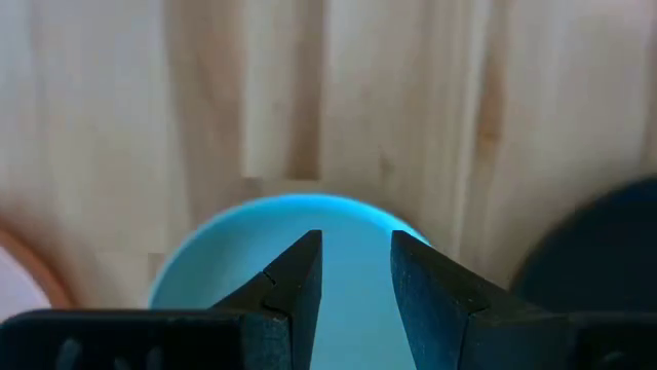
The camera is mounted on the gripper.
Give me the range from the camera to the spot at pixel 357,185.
199 millimetres
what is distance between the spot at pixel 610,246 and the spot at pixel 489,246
75 millimetres
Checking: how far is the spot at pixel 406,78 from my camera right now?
190 millimetres
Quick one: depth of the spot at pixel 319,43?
184 millimetres
